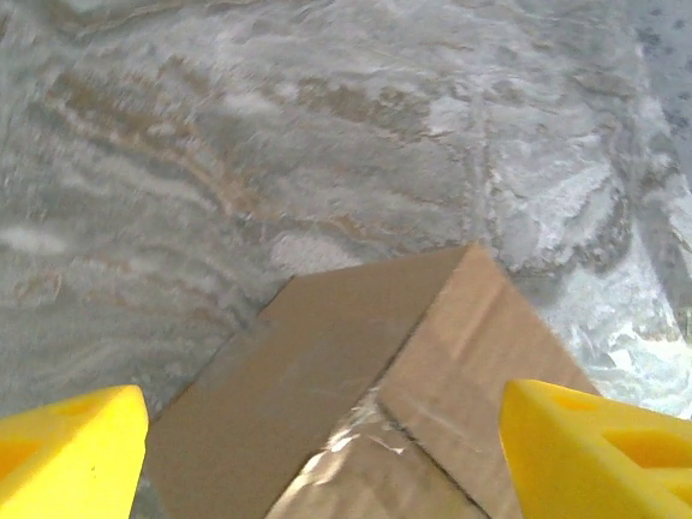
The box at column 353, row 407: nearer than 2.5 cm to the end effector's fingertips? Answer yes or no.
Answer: No
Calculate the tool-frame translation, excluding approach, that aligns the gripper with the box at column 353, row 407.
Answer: 1.0 cm to the right / 3.1 cm down
